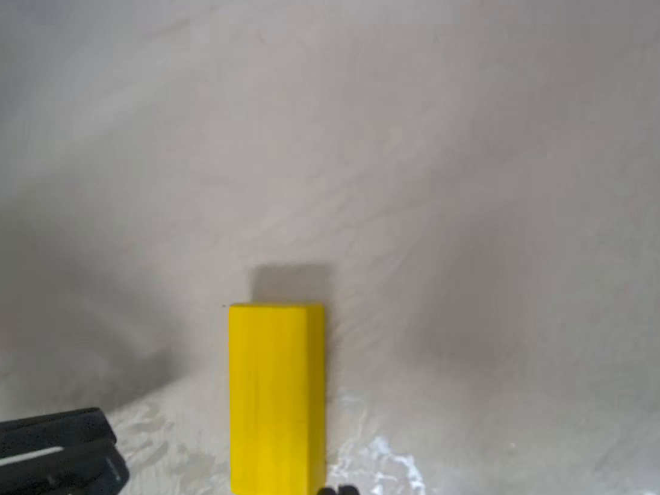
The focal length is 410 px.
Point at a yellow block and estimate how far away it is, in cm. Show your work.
Pixel: (274, 332)
Endpoints: (230, 406), (324, 406)
Apparent size = 324 − 230 = 94 px
True size ≈ 3.2 cm
Distance = focal length × true size / apparent size = 410 × 3.2 / 94 = 14.0 cm
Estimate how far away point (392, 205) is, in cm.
12.9
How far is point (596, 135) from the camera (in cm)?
10.9
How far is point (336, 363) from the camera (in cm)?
13.8
